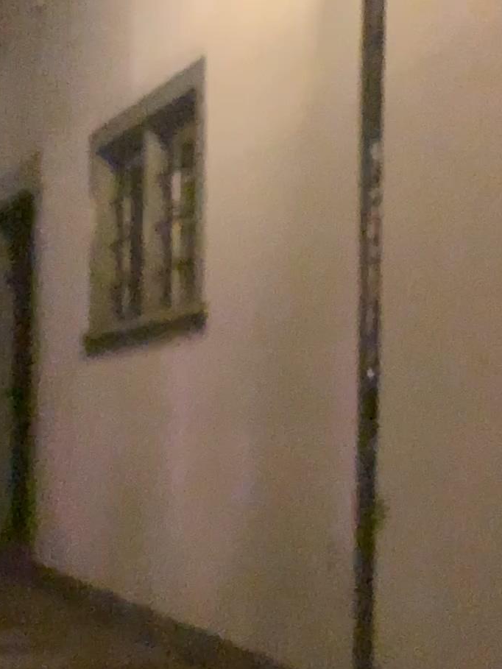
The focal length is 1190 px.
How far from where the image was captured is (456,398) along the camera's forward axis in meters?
4.37

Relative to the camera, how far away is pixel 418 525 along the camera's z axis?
4.52 m

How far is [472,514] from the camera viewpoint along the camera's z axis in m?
4.22

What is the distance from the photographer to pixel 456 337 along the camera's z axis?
4.40 m

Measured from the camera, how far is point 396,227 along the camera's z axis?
15.8ft
